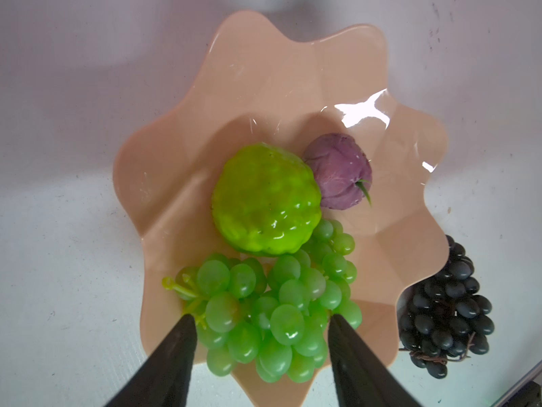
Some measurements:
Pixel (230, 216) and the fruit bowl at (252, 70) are nine centimetres apart.
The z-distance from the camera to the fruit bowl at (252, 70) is fifteen centimetres.
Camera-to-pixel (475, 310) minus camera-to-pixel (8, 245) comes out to ten centimetres.
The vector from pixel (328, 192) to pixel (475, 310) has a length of twenty-one centimetres.
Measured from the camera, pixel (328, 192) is seventeen centimetres away.
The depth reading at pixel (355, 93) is nineteen centimetres.
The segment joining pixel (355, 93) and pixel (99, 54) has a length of nineteen centimetres.
